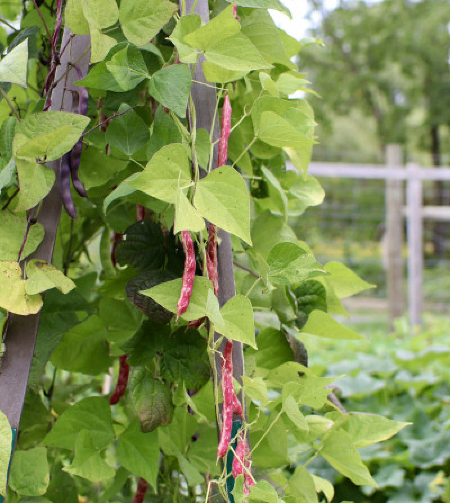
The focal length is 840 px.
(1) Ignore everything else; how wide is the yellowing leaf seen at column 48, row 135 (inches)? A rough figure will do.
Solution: about 2 inches
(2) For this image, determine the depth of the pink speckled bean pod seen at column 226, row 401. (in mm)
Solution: about 935 millimeters
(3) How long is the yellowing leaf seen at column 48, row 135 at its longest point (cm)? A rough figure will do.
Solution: about 9 centimeters
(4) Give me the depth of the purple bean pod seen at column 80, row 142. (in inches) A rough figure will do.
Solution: about 40 inches
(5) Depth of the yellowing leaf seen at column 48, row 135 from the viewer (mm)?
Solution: about 907 millimeters
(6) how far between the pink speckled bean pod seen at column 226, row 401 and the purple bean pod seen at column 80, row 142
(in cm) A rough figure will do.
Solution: about 36 centimeters
